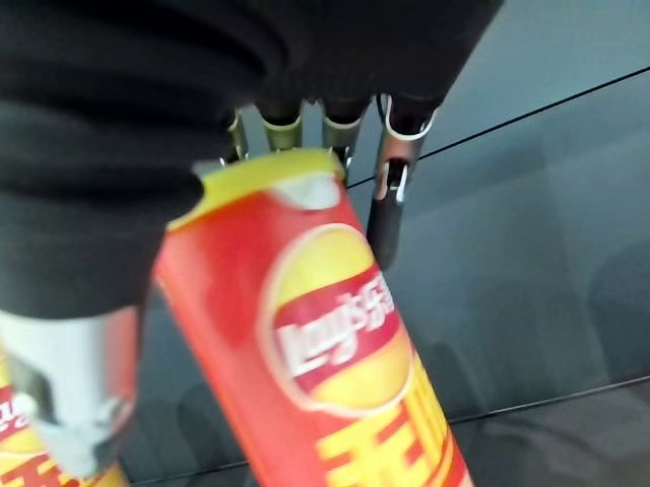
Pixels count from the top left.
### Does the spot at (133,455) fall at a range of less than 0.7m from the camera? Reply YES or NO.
YES

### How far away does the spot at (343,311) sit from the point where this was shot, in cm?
8.9

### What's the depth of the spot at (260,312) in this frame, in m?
0.084

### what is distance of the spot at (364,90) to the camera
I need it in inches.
2.8

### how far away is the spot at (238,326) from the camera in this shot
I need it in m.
0.085

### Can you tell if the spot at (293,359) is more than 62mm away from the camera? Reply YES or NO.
YES

